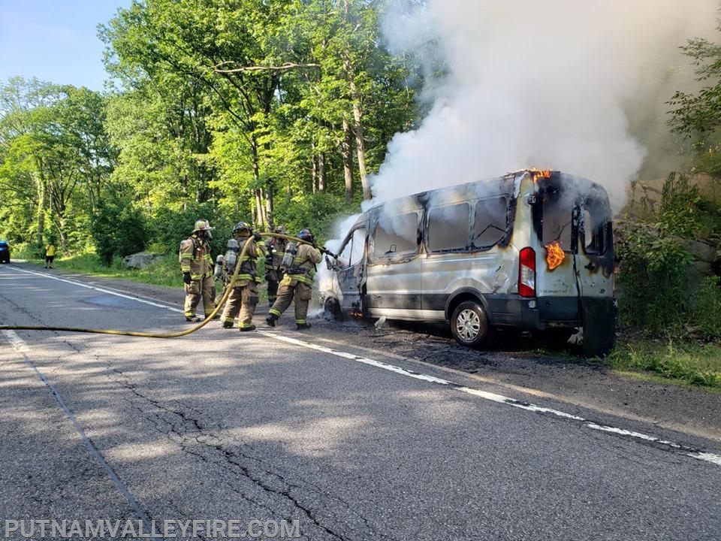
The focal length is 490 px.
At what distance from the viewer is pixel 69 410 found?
3.78 metres

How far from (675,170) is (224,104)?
20.6 metres

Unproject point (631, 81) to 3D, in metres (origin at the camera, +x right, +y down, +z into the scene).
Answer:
(4.85, -3.38, 8.73)

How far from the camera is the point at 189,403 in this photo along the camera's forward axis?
397 cm

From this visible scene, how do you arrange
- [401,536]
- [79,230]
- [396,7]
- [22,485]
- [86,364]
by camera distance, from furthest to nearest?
[79,230] > [396,7] > [86,364] > [22,485] > [401,536]

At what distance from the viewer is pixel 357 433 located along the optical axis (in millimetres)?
3340

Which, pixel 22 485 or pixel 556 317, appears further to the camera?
pixel 556 317

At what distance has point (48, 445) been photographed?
312cm

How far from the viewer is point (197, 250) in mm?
9227

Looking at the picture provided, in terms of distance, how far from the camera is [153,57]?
70.2 feet

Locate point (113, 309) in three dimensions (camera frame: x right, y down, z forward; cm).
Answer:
(-513, 80, 1014)

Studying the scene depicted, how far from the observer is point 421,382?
473 centimetres

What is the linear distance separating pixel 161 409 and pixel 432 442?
6.98 feet

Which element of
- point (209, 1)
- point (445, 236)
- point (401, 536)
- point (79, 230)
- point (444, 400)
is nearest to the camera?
point (401, 536)

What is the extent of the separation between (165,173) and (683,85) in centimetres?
2805

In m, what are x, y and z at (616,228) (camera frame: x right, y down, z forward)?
(4.47, -0.74, 8.51)

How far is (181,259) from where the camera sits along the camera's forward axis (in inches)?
352

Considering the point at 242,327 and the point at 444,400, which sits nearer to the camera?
the point at 444,400

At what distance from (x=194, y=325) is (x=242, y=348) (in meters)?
2.32

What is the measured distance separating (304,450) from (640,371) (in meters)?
4.10

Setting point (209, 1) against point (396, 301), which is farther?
point (209, 1)

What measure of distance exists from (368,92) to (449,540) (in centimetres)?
1389

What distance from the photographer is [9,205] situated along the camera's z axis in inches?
1905
